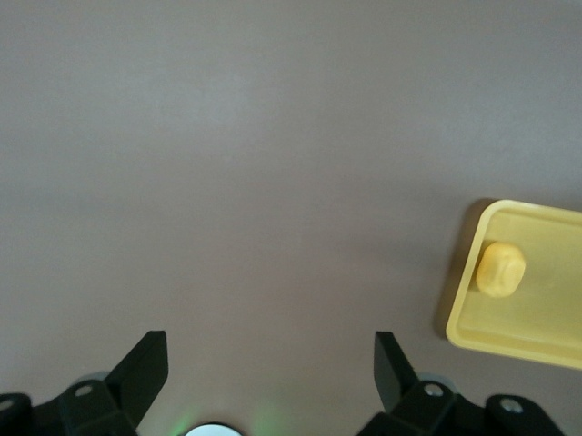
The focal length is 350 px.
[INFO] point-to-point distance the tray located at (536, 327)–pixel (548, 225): 178 mm
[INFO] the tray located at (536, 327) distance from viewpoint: 597 mm
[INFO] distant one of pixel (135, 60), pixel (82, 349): pixel (82, 349)
